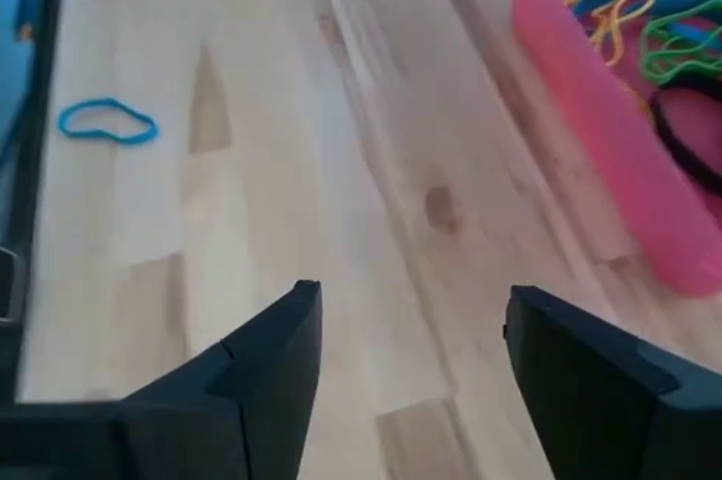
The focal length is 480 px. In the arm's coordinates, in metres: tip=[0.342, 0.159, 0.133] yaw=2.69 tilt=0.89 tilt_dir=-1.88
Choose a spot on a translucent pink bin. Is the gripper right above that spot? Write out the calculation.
Translucent pink bin: pixel (708, 256)
Where the gripper would land: (446, 397)
Error right in the image ≈ 0.115 m
Error up in the image ≈ 0.046 m
Image right, in the arm's axes = (cos(yaw), sin(yaw)) = (cos(2.69), sin(2.69)) = (-0.900, 0.436)
Image up, in the arm's axes = (-sin(yaw), cos(yaw)) = (-0.436, -0.900)
Move = error right × image right + error up × image up = 0.115 × (-0.900, 0.436) + 0.046 × (-0.436, -0.900) = (-0.124, 0.009) m
Target = tip + move = (0.342, 0.159) + (-0.124, 0.009) = (0.218, 0.168) m
Distance to move = √((-0.124)² + 0.009²) = 0.124 m
Lined up (within 0.02 m)? 0.124 ≥ 0.02, so no
